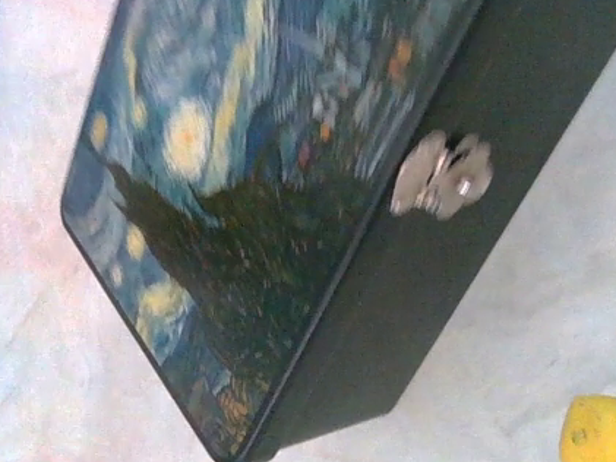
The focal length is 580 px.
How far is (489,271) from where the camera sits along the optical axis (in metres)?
0.223

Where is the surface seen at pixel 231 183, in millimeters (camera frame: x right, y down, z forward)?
(-26, -16, 194)

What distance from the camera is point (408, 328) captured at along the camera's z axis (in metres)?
0.209

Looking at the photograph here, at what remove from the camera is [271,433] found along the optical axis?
0.185 meters

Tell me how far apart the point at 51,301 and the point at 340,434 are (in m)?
0.337

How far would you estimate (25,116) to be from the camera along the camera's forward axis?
1.821 ft

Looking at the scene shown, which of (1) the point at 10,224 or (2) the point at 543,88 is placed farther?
(1) the point at 10,224

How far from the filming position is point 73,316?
46.8 centimetres

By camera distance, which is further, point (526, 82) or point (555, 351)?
point (555, 351)

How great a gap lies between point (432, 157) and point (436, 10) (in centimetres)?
3.7

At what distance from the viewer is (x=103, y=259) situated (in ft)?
0.844

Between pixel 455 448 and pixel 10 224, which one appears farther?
pixel 10 224

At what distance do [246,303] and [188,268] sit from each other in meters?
0.035

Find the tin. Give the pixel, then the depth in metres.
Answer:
[283,51], 0.178 metres

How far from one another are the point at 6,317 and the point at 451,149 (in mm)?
564

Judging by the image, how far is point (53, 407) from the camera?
1.618ft

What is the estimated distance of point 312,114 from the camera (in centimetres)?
16.9

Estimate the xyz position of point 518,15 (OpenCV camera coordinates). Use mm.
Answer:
(52, -54, 145)
